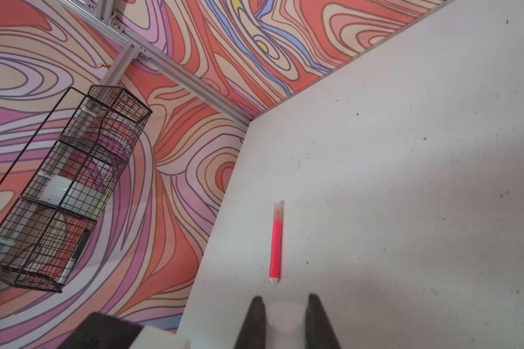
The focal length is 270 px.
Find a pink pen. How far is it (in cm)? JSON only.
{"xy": [275, 245], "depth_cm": 46.1}
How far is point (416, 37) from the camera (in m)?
0.438
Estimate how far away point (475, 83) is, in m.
0.322
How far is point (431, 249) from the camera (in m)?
0.276
